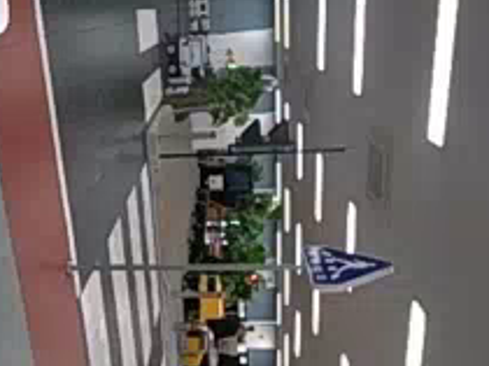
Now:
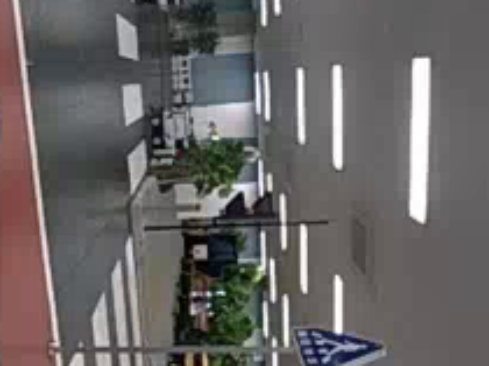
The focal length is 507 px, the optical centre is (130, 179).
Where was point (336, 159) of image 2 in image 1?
[355, 85]
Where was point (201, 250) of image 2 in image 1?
[216, 180]
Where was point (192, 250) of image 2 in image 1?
[207, 181]
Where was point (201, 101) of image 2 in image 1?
[218, 28]
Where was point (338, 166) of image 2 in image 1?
[357, 92]
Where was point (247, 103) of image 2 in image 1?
[267, 30]
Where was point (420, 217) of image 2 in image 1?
[438, 141]
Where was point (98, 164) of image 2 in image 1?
[113, 91]
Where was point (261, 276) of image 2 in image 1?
[276, 206]
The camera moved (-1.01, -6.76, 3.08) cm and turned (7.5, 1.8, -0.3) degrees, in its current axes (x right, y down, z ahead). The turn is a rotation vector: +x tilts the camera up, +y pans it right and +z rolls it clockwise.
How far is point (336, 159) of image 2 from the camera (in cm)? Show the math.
In image 1: (355, 85)
Lens distortion: small
Corrected for the turn = (355, 85) rotated by (-7.5, -1.8, 0.3) degrees = (333, 154)
Disparity in y = 154 − 159 = -5 px, too small to triangulate
Depth by eye ≈ 632.3 cm
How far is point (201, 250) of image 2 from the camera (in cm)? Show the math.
In image 1: (216, 180)
Lens distortion: small
Corrected for the turn = (216, 180) rotated by (-7.5, -1.8, 0.3) degrees = (200, 247)
Disparity in y = 247 − 250 = -3 px, too small to triangulate
Depth by eye ≈ 1394.3 cm
